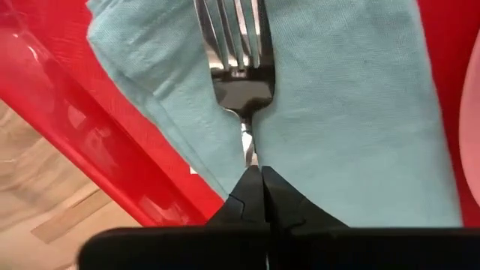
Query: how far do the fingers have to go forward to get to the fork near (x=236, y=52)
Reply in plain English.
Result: 1.1 centimetres.
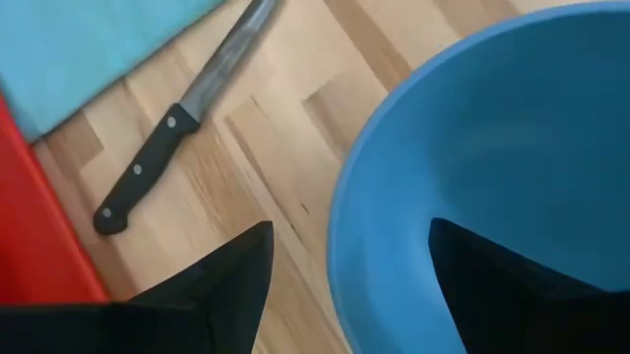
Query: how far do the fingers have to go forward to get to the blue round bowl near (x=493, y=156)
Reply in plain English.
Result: 4.7 centimetres.
